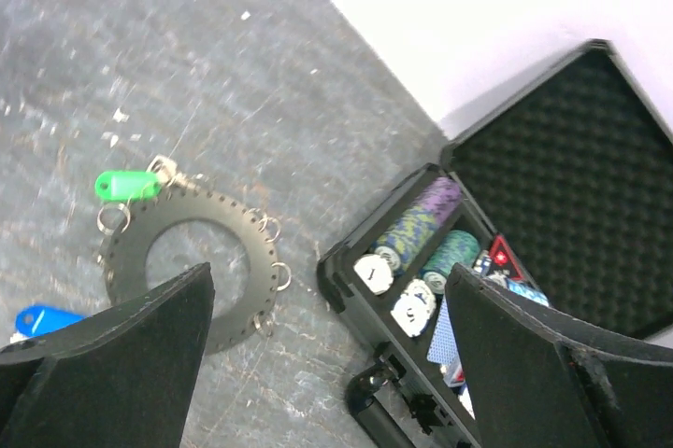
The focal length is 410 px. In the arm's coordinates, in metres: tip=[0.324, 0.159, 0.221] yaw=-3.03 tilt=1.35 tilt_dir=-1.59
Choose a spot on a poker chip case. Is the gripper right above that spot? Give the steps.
Poker chip case: at (573, 172)
Going straight down, the gripper lands at: (191, 341)
Error right in the image ≈ 0.365 m
Error up in the image ≈ 0.200 m
Image right, in the arm's axes = (cos(yaw), sin(yaw)) = (cos(-3.03), sin(-3.03)) = (-0.994, -0.111)
Image up, in the arm's axes = (-sin(yaw), cos(yaw)) = (0.111, -0.994)
Move = error right * image right + error up * image up = 0.365 * (-0.994, -0.111) + 0.200 * (0.111, -0.994) = (-0.341, -0.239) m
New position = tip + move = (0.324, 0.159) + (-0.341, -0.239) = (-0.017, -0.080) m
Length of the move = sqrt((-0.341)^2 + (-0.239)^2) = 0.416 m
Lined up (within 0.02 m)? 0.416 >= 0.02, so no
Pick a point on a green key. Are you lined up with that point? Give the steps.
Green key: at (121, 186)
Going straight down, the gripper lands at: (191, 341)
Error right in the image ≈ -0.073 m
Error up in the image ≈ 0.112 m
Image right, in the arm's axes = (cos(yaw), sin(yaw)) = (cos(-3.03), sin(-3.03)) = (-0.994, -0.111)
Image up, in the arm's axes = (-sin(yaw), cos(yaw)) = (0.111, -0.994)
Move = error right * image right + error up * image up = -0.073 * (-0.994, -0.111) + 0.112 * (0.111, -0.994) = (0.085, -0.103) m
New position = tip + move = (0.324, 0.159) + (0.085, -0.103) = (0.409, 0.056) m
Length of the move = sqrt(0.085^2 + (-0.103)^2) = 0.134 m
Lined up (within 0.02 m)? 0.134 >= 0.02, so no
